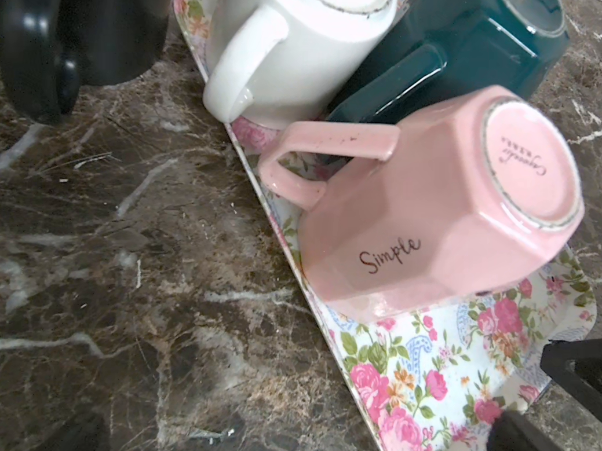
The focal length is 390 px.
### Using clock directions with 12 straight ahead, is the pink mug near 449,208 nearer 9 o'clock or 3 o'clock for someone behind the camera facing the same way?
3 o'clock

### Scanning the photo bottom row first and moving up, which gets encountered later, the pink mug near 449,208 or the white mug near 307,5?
the white mug

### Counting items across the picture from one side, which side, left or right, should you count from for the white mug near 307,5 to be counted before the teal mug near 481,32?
left

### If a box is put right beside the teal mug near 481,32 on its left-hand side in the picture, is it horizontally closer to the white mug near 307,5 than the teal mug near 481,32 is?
yes

